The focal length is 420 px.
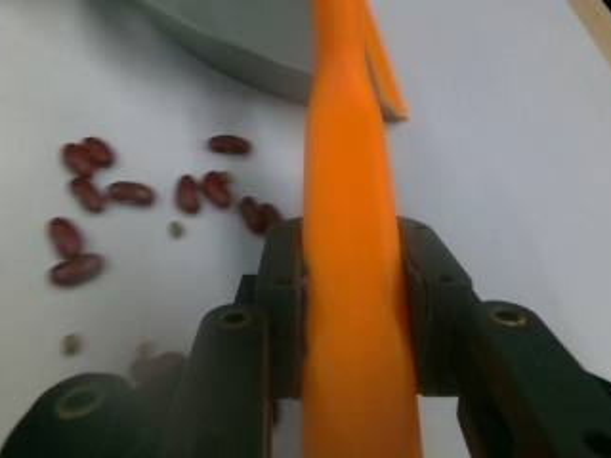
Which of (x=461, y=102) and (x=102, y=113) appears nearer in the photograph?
(x=102, y=113)

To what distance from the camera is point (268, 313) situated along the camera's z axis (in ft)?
0.246

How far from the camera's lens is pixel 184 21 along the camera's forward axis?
0.168 metres

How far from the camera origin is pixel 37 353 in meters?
0.121

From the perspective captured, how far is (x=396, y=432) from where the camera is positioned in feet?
0.223

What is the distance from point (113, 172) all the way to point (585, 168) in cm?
24.1

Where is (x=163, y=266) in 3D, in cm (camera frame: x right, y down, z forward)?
(-4.9, 1.3, 14.4)

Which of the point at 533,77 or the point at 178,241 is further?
the point at 533,77

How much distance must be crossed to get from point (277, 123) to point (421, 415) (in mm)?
132

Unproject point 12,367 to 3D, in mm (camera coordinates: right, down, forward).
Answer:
(-84, 39, 118)

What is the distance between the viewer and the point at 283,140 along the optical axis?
7.29 inches

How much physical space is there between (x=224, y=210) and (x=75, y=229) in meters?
0.051

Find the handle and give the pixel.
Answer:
[352,287]

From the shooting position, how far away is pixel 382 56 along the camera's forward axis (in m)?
0.228

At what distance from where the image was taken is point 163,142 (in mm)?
169

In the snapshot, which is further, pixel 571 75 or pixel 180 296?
pixel 571 75

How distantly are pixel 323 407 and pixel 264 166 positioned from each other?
11.9 cm

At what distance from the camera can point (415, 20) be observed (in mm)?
262
